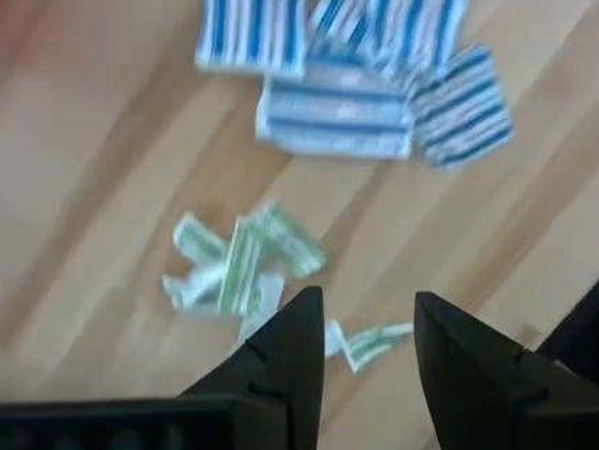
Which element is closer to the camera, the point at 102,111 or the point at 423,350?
the point at 423,350

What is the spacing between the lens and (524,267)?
29.9 cm

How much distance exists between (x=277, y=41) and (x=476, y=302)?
0.694ft

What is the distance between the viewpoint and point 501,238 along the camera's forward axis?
290mm

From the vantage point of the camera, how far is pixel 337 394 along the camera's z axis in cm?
31.6

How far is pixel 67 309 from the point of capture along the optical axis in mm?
278

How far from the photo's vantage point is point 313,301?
0.098 meters

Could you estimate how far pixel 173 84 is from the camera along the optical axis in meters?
0.245

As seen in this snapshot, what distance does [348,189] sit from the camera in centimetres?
27.1

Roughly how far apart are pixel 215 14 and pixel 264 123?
5.8cm

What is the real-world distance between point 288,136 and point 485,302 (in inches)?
6.99

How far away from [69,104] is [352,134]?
15.0cm

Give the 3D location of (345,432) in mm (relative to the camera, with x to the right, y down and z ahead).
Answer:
(34, 152, 327)

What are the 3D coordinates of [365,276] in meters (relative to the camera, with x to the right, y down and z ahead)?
(0.043, 0.033, 0.289)

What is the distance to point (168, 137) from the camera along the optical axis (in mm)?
253

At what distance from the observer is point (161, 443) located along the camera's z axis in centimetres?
3.7

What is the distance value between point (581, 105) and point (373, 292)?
175 millimetres

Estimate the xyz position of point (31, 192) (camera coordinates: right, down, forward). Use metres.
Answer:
(-0.145, -0.018, 0.256)

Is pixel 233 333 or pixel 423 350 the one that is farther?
pixel 233 333

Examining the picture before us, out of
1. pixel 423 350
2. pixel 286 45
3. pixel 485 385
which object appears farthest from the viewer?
pixel 286 45

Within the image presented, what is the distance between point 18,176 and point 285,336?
232mm

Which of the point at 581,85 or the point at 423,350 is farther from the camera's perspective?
the point at 581,85

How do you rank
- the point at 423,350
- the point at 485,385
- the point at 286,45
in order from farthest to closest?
the point at 286,45
the point at 423,350
the point at 485,385
